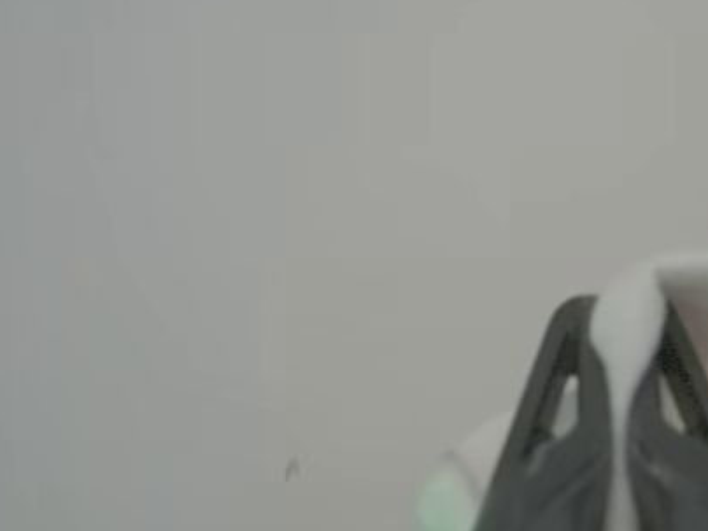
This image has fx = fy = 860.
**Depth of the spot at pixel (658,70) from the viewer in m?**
0.270 metres from the camera.

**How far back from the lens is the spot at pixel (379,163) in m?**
It's roughly 0.296 metres from the lens.

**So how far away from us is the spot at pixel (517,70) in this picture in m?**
Approximately 0.281 metres.

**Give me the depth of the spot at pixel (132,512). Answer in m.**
0.329 metres from the camera.

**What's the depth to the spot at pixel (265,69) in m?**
Roughly 0.299 metres from the viewpoint.

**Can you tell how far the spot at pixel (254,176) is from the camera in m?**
Approximately 0.305 metres.

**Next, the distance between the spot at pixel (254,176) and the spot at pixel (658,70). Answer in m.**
It comes to 0.137 metres.

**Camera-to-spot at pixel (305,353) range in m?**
Its depth is about 0.310 metres.

